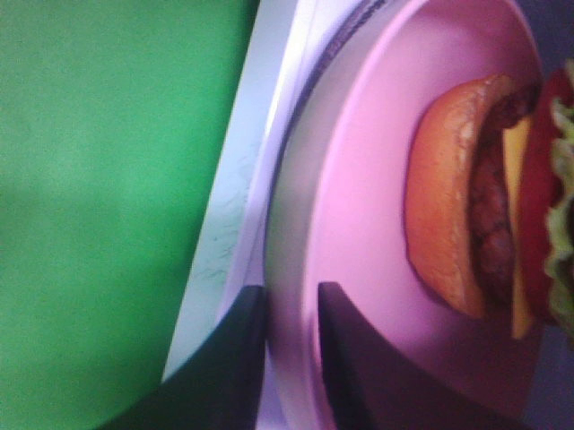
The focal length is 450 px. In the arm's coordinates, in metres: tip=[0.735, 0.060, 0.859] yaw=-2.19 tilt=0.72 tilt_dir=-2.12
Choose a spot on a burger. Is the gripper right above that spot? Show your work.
Burger: pixel (484, 196)
Where the gripper would land: (138, 222)
Gap right in the picture ≈ 0.093 m
Gap up in the picture ≈ 0.016 m
Picture right, in the arm's axes = (cos(yaw), sin(yaw)) = (cos(-2.19), sin(-2.19)) = (-0.580, -0.814)
Picture up, in the arm's axes = (-sin(yaw), cos(yaw)) = (0.814, -0.580)
Move = gap right · picture right + gap up · picture up = 0.093 · (-0.580, -0.814) + 0.016 · (0.814, -0.580) = (-0.041, -0.085) m
Target = tip + move = (0.735, 0.060) + (-0.041, -0.085) = (0.694, -0.025) m
Length of the move = √((-0.041)² + (-0.085)²) = 0.094 m
Lined up (within 0.02 m)? 0.094 ≥ 0.02, so no
